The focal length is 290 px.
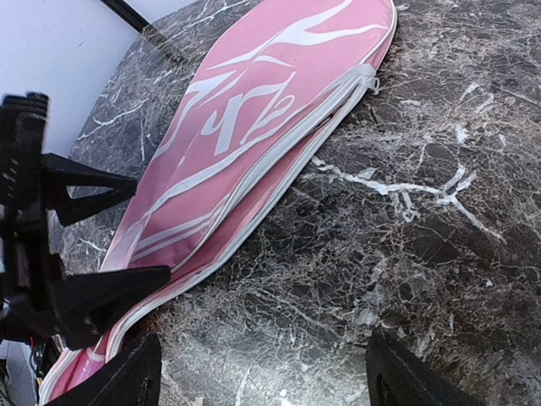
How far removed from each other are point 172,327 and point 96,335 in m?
0.088

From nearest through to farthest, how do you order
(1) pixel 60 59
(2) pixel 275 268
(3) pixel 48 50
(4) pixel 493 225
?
(4) pixel 493 225 < (2) pixel 275 268 < (3) pixel 48 50 < (1) pixel 60 59

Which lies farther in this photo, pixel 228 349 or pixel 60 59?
pixel 60 59

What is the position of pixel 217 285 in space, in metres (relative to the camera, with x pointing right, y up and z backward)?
(-0.036, -0.066, -0.224)

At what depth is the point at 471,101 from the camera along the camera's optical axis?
0.165 metres

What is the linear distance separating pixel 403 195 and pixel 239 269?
0.430ft

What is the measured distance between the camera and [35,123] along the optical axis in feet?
0.297

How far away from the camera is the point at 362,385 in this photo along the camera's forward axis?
0.144 m

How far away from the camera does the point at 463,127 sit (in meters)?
0.164

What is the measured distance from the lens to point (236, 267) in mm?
221

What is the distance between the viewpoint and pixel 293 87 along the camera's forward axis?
223 mm

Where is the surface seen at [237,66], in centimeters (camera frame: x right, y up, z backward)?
(-2.7, 14.3, -27.9)

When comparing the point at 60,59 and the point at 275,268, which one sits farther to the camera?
the point at 60,59

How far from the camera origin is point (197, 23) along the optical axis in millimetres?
445

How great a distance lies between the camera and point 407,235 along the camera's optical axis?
0.164 metres

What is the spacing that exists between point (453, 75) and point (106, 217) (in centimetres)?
42.3

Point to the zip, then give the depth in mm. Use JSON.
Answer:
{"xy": [330, 118], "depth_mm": 208}

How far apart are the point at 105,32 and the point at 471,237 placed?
858mm
